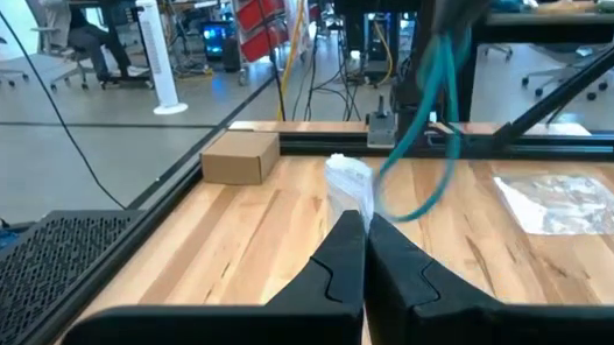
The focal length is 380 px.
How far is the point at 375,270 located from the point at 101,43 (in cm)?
440.4

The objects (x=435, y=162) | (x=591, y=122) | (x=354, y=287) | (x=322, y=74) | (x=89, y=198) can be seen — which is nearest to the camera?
(x=354, y=287)

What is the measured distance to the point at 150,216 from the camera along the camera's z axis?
53.9 cm

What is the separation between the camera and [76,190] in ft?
7.349

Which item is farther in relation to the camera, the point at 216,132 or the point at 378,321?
the point at 216,132

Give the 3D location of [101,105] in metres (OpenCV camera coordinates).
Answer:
(-1.961, -0.643, 3.694)

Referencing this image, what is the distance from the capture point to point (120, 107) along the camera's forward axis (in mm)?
3580

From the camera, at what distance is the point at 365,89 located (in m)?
3.426

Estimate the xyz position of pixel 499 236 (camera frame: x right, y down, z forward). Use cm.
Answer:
(24.4, 8.1, 46.6)

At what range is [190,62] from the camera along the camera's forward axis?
13.733 ft

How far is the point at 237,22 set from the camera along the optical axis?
3589 millimetres

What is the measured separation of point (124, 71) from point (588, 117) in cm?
416.9

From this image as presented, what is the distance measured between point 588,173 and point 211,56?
160.85 inches

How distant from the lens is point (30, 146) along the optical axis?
2.907m

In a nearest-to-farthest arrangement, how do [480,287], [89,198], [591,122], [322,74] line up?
[480,287]
[89,198]
[591,122]
[322,74]

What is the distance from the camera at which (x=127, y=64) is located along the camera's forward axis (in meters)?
3.870

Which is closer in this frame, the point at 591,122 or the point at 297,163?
the point at 297,163

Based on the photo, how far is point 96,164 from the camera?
2506 mm

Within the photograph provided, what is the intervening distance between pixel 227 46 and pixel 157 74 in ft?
3.313

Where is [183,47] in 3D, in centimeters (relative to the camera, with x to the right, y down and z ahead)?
(-136.1, -138.6, 421.7)

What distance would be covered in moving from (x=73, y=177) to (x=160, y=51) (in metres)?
1.300

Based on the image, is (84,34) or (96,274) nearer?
(96,274)

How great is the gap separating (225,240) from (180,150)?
2.253 m
